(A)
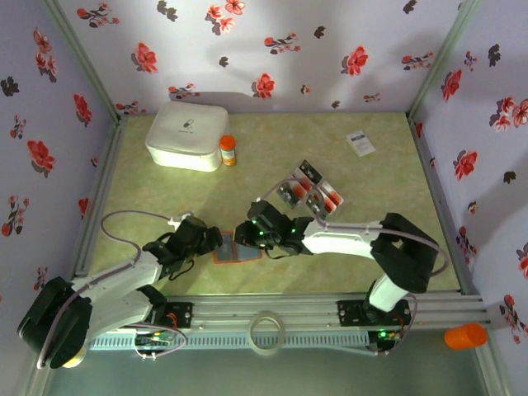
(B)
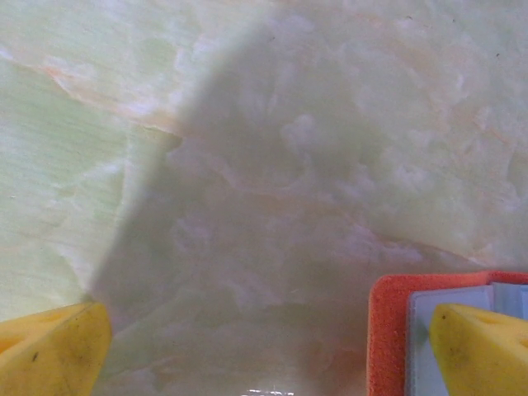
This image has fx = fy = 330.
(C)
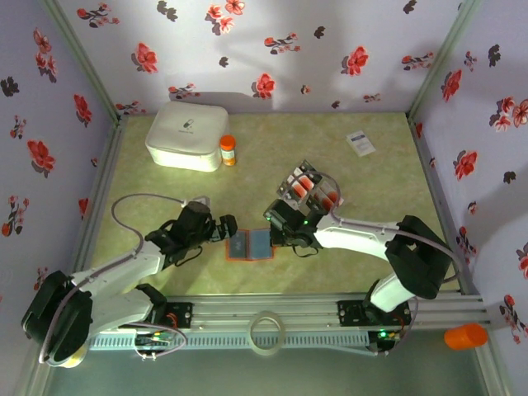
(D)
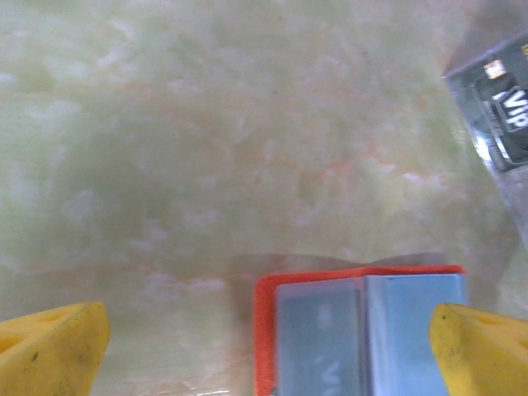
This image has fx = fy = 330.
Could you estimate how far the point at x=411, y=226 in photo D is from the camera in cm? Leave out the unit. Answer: 21.0
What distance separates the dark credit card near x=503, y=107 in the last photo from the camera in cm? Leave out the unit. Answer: 23.6
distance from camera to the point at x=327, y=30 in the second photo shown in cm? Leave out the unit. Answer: 12.6
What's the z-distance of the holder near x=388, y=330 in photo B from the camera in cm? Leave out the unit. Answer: 11.2
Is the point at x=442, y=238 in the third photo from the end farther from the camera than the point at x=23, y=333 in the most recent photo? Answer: yes
